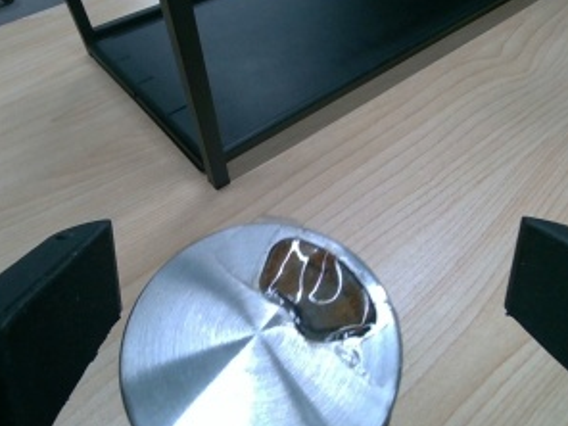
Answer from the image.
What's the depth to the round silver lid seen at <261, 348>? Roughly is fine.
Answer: 3 inches
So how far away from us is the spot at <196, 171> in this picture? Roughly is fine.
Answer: 10 inches
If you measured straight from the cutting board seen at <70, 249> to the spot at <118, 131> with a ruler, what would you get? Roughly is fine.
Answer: No cutting board in view, so I can't say.
